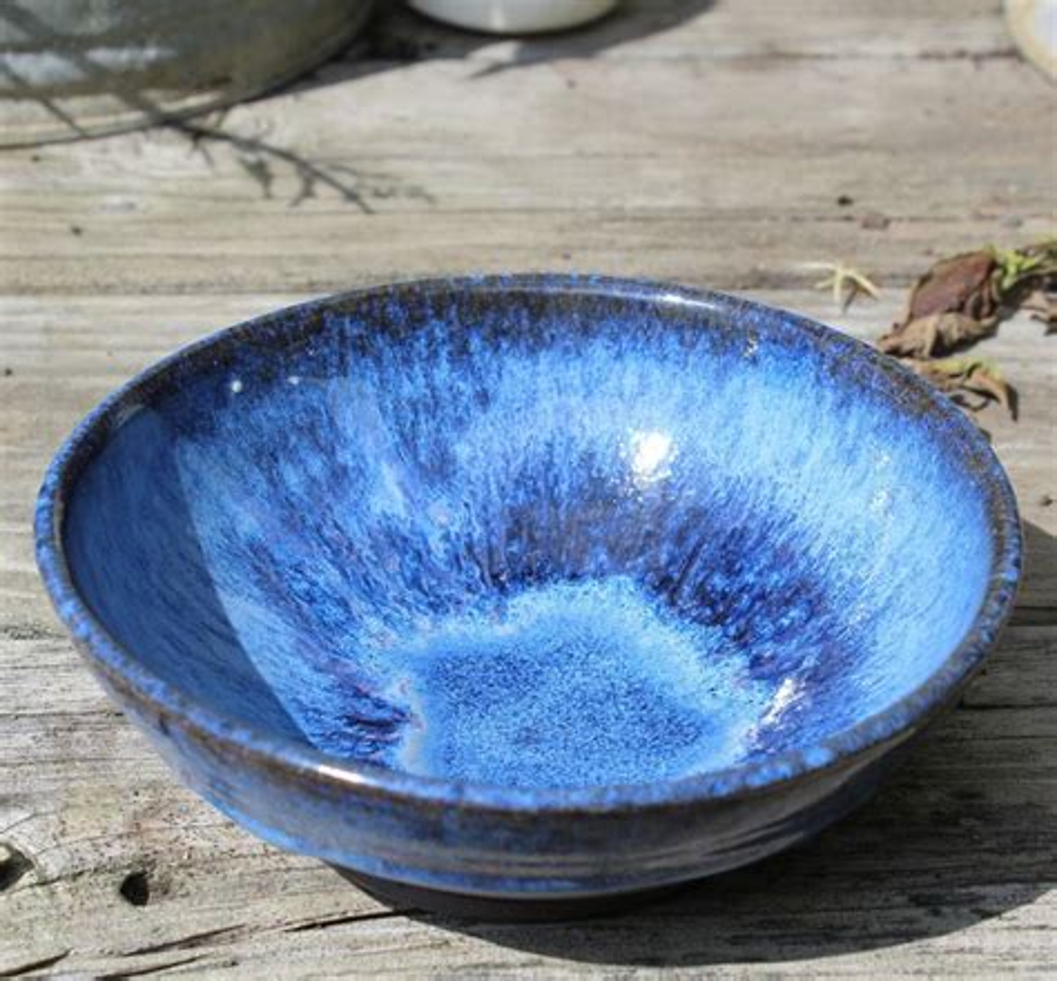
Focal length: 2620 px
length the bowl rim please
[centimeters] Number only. 14.0
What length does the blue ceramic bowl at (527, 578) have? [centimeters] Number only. 17.2
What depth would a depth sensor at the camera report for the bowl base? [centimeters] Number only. 40.8
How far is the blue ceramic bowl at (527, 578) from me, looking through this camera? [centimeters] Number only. 48.6
